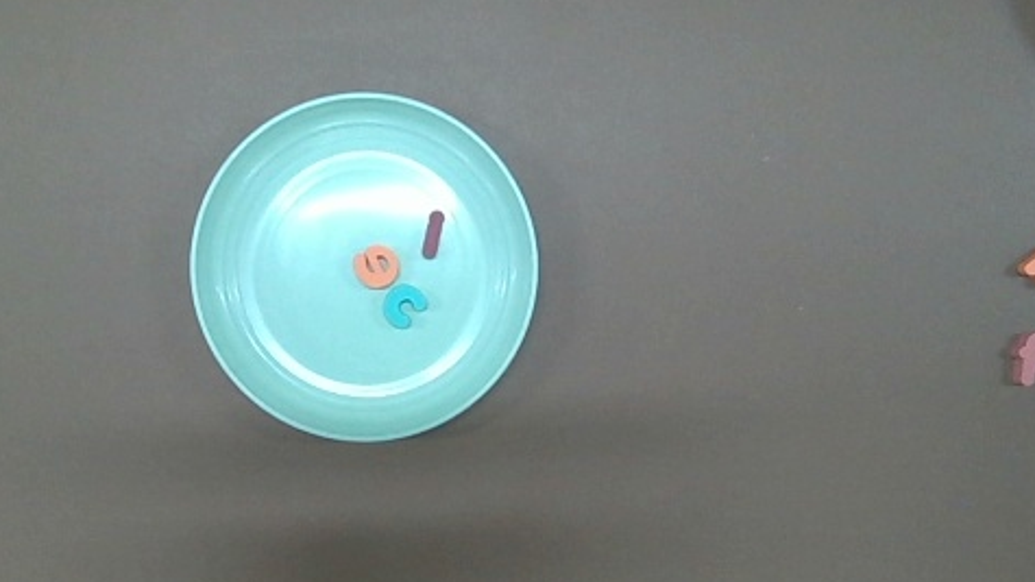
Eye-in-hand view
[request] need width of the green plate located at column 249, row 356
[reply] 19.8 centimeters.
